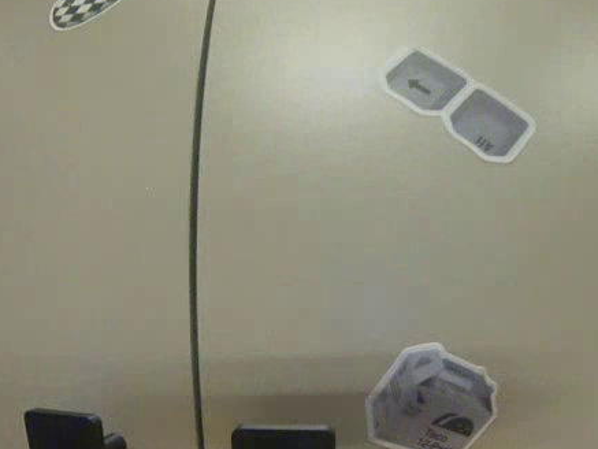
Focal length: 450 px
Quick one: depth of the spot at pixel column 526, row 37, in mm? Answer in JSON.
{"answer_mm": 166}
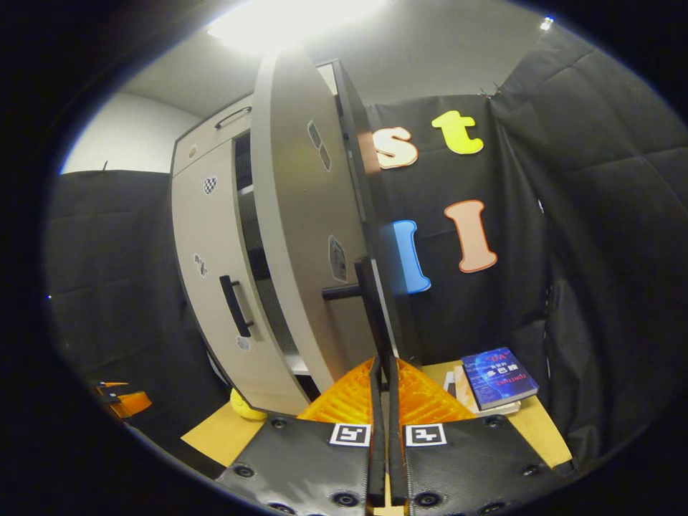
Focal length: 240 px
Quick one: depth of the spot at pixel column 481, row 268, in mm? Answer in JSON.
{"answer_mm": 778}
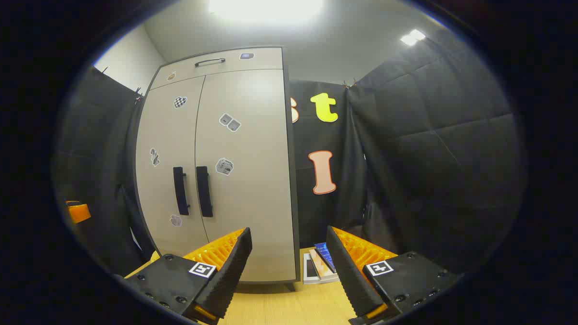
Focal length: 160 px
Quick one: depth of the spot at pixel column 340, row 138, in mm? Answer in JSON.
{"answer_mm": 1034}
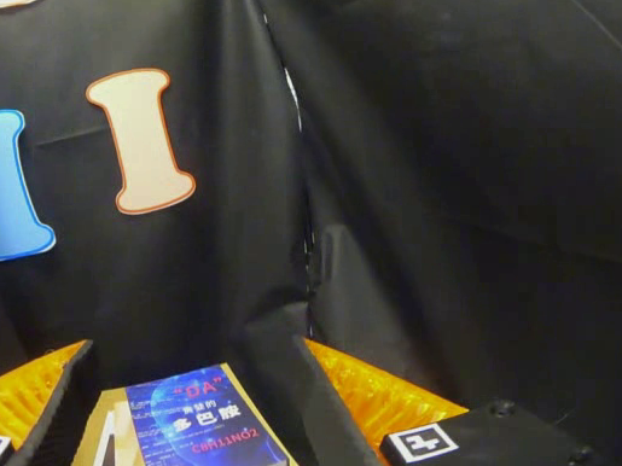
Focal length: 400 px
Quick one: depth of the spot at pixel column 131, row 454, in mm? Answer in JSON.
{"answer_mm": 426}
